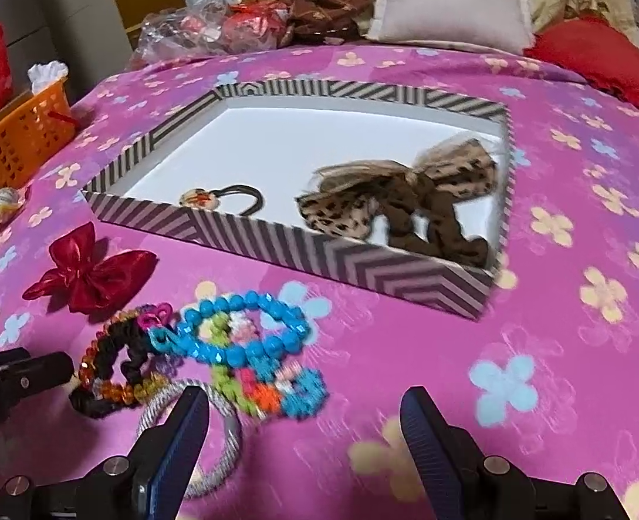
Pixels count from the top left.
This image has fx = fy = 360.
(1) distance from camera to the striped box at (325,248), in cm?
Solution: About 18.6 centimetres from the camera.
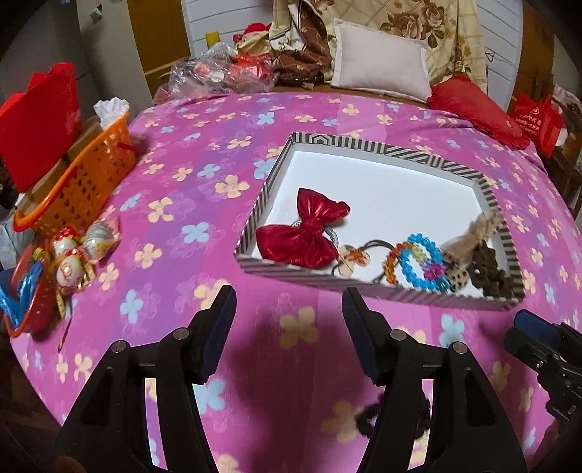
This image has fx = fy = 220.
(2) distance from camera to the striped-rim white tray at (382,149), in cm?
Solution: About 29.9 centimetres from the camera.
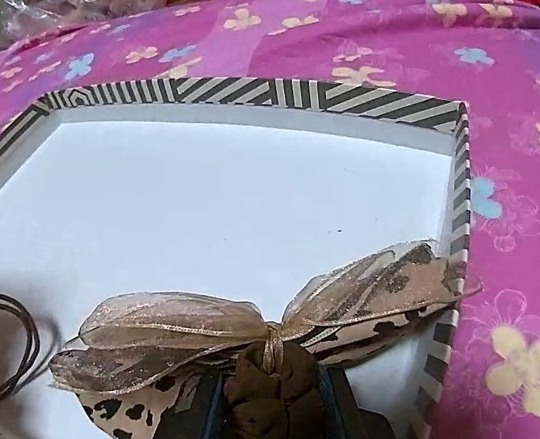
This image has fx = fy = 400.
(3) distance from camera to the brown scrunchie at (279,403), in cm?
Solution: About 10.1 centimetres from the camera.
